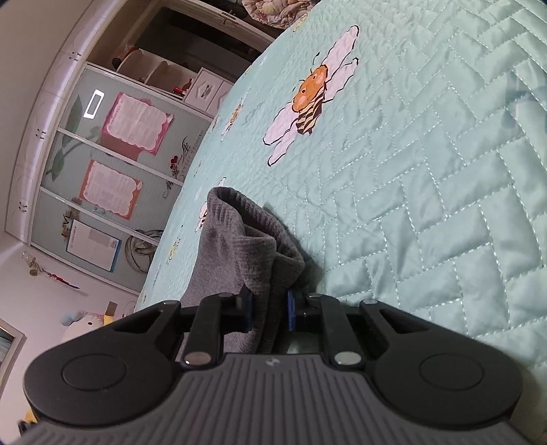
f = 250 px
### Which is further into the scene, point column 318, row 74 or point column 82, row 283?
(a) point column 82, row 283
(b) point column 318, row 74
a

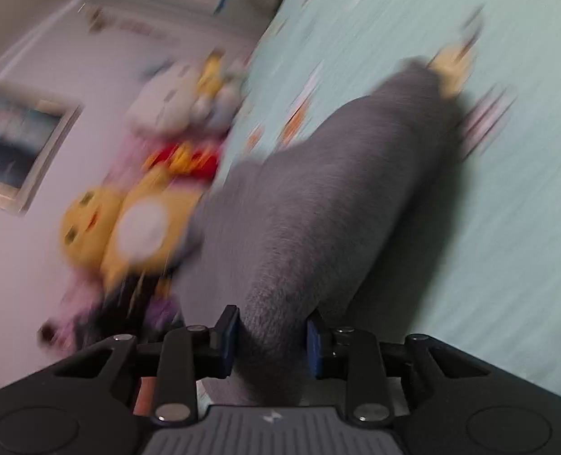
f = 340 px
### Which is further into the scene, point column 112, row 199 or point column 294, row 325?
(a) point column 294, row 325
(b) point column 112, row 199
b

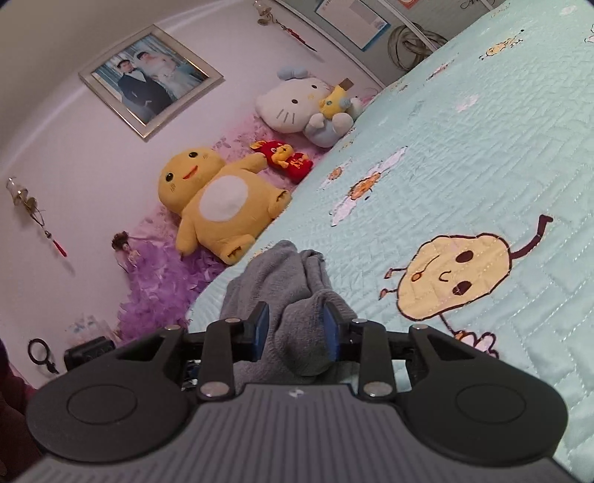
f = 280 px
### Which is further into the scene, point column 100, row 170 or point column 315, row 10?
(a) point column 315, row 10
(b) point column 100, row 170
a

